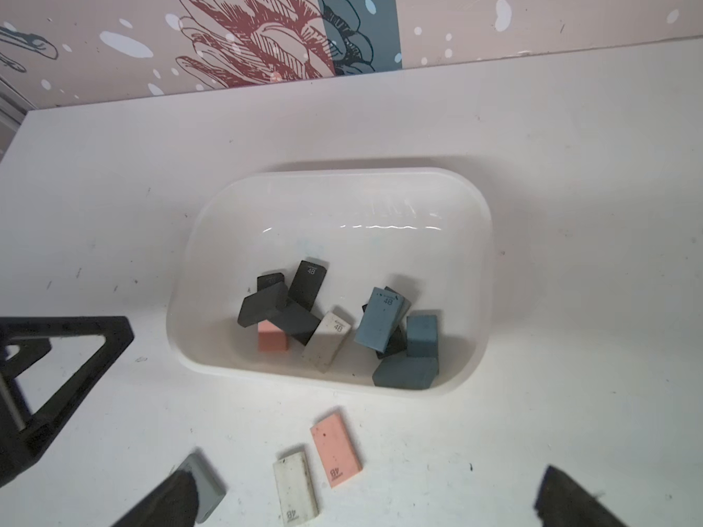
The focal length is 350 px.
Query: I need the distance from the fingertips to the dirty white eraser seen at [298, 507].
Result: Distance is 7.9 inches.
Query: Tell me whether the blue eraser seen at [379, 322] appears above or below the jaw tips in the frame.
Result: The blue eraser seen at [379, 322] appears above the jaw tips in the frame.
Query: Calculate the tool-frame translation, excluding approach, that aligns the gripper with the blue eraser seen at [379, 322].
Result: The sideways and vertical offset from the gripper's axis to the blue eraser seen at [379, 322] is 0.4 inches to the right and 2.2 inches down.
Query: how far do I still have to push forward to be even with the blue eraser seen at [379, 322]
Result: The blue eraser seen at [379, 322] is 6.7 inches ahead.
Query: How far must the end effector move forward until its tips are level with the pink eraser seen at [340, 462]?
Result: Something like 4.7 inches.
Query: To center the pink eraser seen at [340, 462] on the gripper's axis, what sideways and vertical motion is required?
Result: The in-plane displacement from the gripper axis to the pink eraser seen at [340, 462] amounts to 0.8 inches to the left and 5.6 inches down.
